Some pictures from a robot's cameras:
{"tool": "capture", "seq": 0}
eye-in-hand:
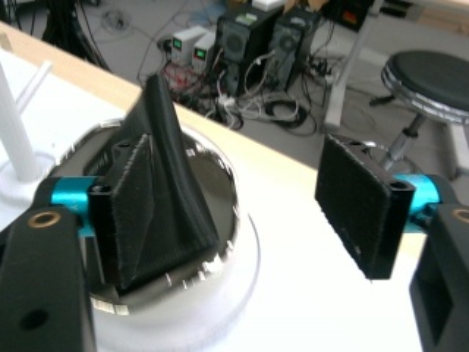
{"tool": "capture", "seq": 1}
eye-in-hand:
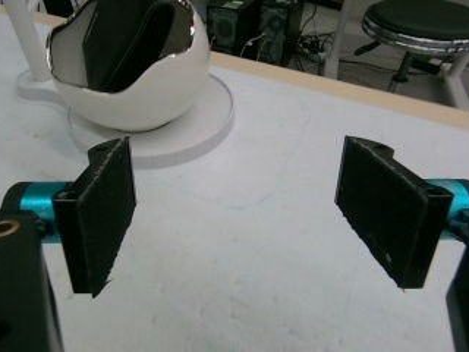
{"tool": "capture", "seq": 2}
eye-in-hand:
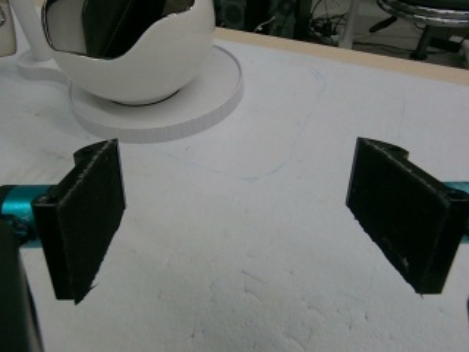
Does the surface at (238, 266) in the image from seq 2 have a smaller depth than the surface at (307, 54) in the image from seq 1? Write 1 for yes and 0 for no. 1
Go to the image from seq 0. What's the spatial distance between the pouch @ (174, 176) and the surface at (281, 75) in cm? 162 cm
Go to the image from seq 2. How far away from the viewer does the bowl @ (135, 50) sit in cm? 21 cm
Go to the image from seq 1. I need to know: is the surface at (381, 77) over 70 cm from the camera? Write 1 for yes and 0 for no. 1
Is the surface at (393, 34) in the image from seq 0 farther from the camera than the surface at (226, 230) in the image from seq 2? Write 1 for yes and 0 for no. 1
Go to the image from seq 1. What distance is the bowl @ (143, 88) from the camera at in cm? 23 cm
